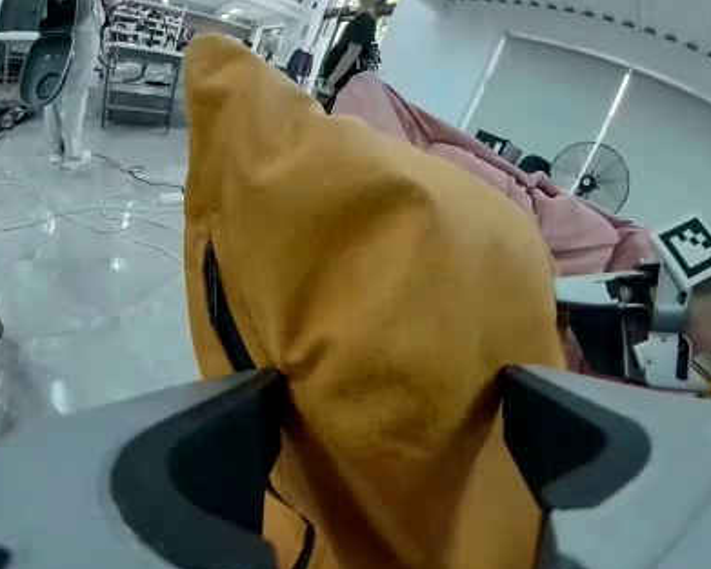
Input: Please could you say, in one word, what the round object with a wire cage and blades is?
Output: Fan
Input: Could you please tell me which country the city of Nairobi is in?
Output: Kenya
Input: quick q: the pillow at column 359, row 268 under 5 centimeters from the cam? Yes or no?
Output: no
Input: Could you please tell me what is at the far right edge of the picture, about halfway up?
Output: A black and white square marker
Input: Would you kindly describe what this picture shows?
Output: A gripper with two dark-padded fingers is holding a mustard-yellow fabric item with a zipper in a bright room with a shiny floor, with pink fabric and people in the background.
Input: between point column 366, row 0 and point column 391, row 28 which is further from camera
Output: point column 391, row 28
